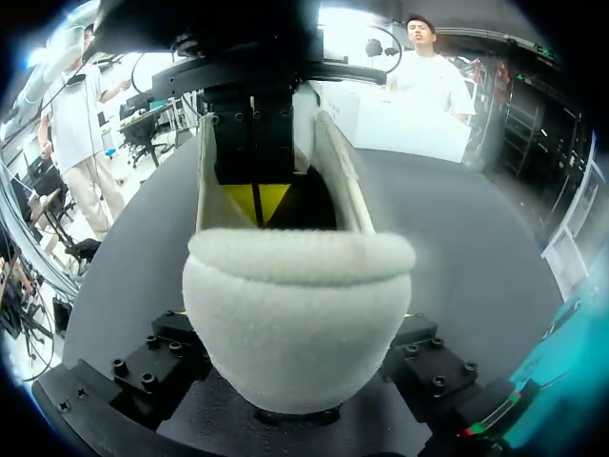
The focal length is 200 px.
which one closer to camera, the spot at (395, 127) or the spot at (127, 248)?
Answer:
The spot at (127, 248).
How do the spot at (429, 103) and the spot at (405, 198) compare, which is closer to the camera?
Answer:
The spot at (405, 198).
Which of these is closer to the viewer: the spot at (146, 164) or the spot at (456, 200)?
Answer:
The spot at (456, 200).
